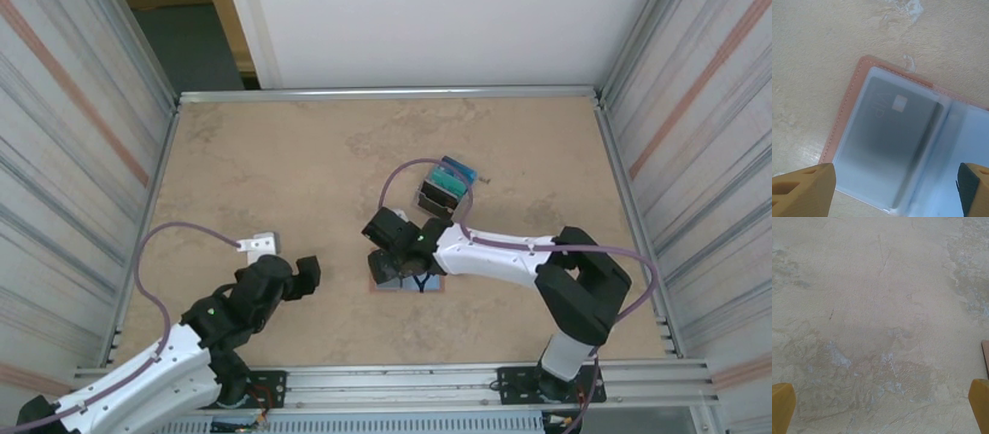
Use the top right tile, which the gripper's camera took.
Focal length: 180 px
(1) How far must I push the gripper forward so the fingertips line up with the card holder @ <845, 113> in cm? Round it.
Solution: Roughly 5 cm.
(2) In tool terms, how much left/right and up/down until the tool tip points at the card holder @ <845, 113> in cm? Round it.
Solution: Left by 4 cm, then up by 0 cm.
